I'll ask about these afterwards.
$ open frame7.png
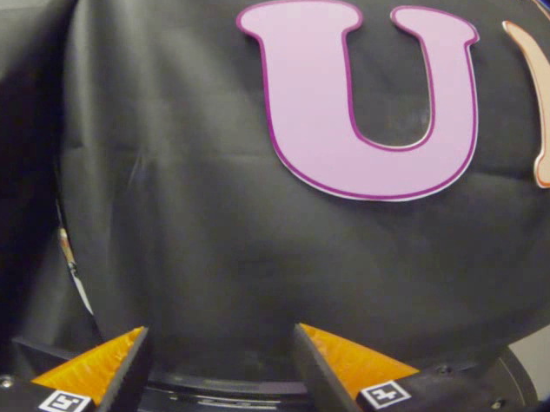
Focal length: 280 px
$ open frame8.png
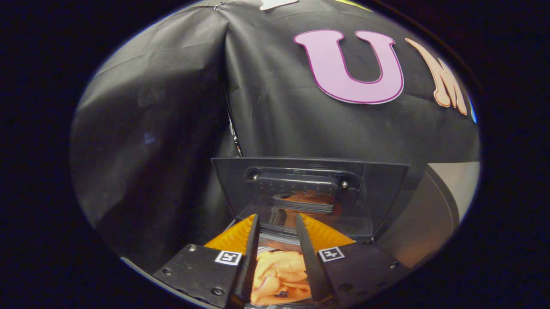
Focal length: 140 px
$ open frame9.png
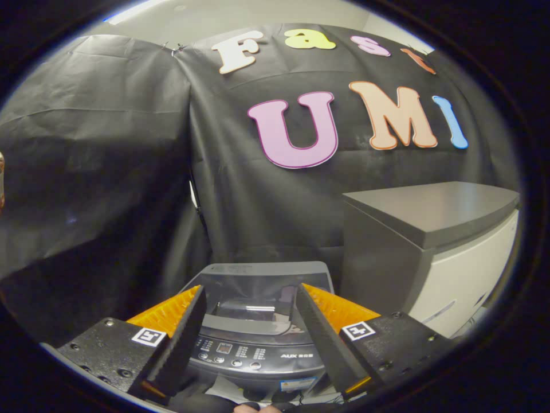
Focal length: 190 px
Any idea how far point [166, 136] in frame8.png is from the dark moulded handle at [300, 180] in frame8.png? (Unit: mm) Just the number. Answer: 296
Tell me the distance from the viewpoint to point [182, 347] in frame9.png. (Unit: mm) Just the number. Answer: 65
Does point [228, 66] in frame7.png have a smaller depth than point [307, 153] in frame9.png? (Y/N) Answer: Y
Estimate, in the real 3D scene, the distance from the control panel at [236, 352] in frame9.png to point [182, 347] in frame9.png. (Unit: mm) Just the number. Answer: 276
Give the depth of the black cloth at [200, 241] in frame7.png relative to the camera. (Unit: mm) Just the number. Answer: 350
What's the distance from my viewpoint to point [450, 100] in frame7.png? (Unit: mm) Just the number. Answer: 272
